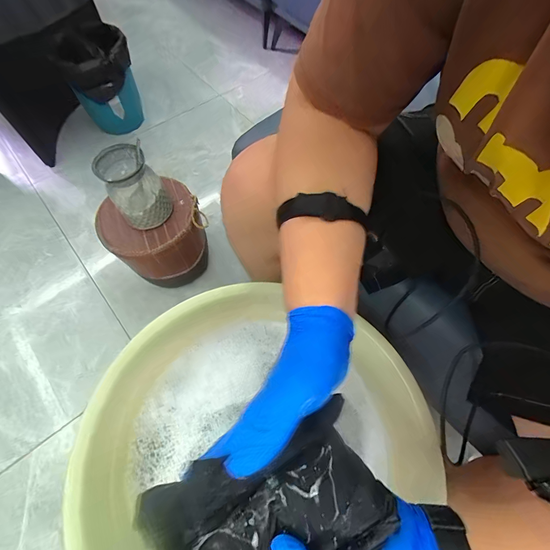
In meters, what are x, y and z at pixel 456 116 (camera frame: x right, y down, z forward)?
(0.158, -0.138, 0.264)

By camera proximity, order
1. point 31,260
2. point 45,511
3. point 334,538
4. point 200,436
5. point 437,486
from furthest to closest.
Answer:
point 31,260 → point 45,511 → point 200,436 → point 437,486 → point 334,538

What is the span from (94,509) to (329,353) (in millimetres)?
396

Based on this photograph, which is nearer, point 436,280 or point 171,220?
point 436,280

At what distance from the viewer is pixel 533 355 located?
38.5 cm

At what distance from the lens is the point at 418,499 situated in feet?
1.166

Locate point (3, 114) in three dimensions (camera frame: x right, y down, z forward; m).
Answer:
(-1.362, -0.803, 1.520)

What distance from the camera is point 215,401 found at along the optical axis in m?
0.447

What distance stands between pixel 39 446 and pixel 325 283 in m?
0.918

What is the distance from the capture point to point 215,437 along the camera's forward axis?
0.427 metres

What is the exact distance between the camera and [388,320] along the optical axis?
490 mm

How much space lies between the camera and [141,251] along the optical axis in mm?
758

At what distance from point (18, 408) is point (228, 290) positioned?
798 millimetres

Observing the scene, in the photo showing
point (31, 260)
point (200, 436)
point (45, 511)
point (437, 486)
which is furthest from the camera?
point (31, 260)

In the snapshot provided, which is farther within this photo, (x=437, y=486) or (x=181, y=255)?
(x=181, y=255)

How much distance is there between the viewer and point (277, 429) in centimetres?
21.4

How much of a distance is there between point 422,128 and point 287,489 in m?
0.439

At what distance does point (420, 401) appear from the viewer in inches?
15.33

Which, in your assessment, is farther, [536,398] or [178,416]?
[178,416]

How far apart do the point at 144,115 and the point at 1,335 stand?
5.476 feet

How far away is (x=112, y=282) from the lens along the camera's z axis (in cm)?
103.0

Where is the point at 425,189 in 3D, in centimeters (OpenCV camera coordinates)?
(21.7, -12.4, 43.8)

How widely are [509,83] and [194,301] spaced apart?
39.4 cm
